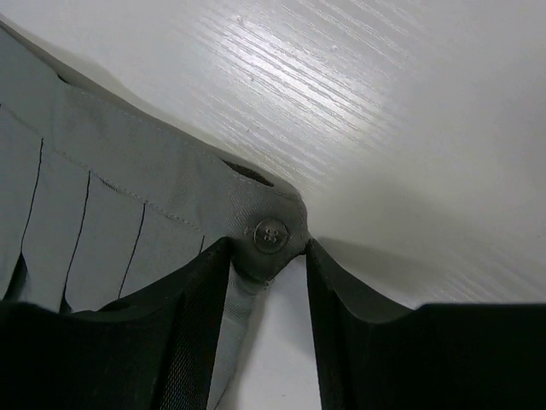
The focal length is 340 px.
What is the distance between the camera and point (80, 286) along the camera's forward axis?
20.9cm

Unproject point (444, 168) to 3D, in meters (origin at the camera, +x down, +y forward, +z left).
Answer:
(-0.012, 0.122, -0.060)

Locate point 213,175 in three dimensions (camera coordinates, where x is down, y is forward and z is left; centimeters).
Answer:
(-1.2, 15.5, 3.1)

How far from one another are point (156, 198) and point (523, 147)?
15.7 cm

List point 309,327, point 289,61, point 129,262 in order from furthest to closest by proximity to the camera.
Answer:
point 129,262
point 309,327
point 289,61

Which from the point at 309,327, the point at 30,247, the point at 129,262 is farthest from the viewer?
the point at 30,247

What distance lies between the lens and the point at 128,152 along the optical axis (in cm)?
17.1

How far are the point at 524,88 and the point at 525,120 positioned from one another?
0.41 inches

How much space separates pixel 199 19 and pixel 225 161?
64 millimetres

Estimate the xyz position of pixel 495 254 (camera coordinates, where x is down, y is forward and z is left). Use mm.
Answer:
(19, 121, -79)

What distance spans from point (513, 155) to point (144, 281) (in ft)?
0.590

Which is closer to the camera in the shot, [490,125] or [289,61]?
[490,125]

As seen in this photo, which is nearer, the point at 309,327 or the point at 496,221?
the point at 496,221

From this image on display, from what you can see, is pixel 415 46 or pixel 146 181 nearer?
pixel 415 46

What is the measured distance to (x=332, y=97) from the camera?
13.2cm

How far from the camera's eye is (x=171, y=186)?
0.165 m

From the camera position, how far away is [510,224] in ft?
0.385

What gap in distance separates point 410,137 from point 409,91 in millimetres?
17

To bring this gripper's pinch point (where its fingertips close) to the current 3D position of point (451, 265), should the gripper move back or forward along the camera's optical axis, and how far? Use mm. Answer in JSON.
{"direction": "back", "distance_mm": 21}

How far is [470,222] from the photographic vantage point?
0.122m

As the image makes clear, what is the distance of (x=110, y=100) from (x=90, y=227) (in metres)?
0.074

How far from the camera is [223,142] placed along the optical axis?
0.514 feet

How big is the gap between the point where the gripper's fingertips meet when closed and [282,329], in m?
0.048

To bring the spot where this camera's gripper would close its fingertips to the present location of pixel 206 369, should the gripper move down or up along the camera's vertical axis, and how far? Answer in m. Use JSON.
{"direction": "down", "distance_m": 0.033}

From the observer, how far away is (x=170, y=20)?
15.4 centimetres

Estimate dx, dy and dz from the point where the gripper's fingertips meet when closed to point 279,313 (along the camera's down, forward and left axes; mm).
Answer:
(36, 17, -5)

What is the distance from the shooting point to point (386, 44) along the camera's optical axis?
0.121m
